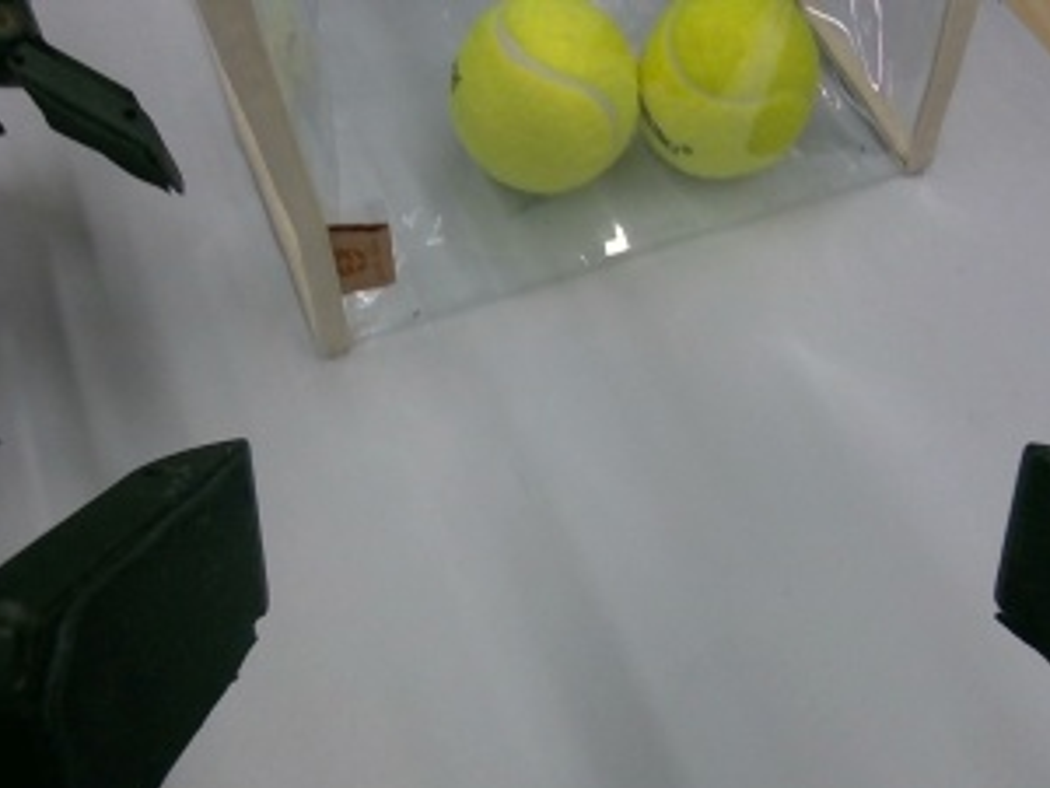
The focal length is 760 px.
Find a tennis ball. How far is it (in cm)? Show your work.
Position in the image: (544, 99)
Opposite edges: (453, 98), (635, 98)
Size in the image = 635 - 453 = 182 px
Real size ≈ 6.1 cm
Depth = focal length · real size / size in the image = 760 · 6.1 / 182 = 25.5 cm
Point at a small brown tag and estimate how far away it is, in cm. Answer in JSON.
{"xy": [358, 239], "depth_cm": 21.9}
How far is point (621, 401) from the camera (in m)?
0.262
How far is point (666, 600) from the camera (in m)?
0.236
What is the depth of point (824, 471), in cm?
25.6
